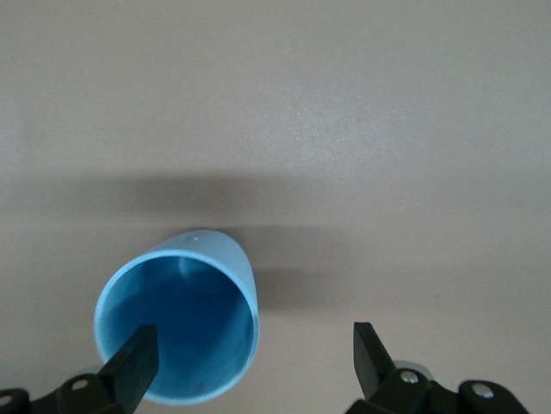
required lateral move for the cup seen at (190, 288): Left
